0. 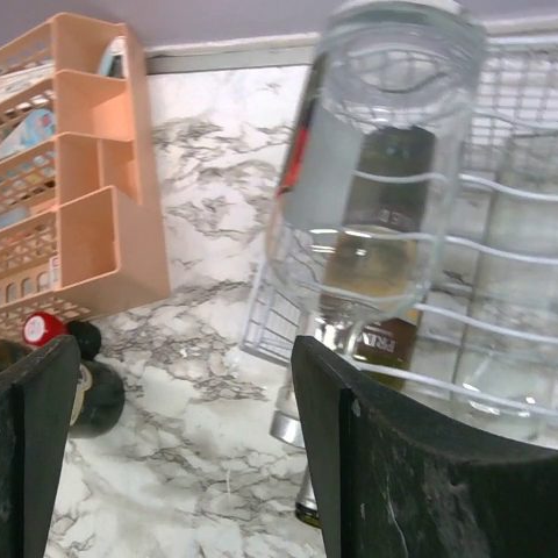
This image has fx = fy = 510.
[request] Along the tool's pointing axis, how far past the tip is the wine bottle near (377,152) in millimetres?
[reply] I'd say 128 mm.
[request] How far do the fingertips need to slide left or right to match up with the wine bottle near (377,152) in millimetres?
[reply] About 91 mm to the right, I think.
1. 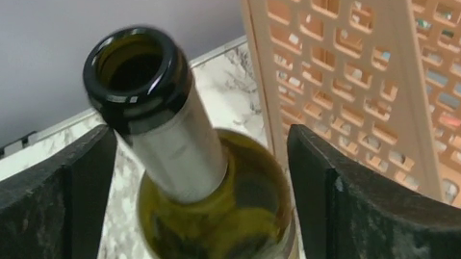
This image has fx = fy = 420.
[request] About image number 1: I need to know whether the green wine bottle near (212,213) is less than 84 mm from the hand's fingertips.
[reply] yes
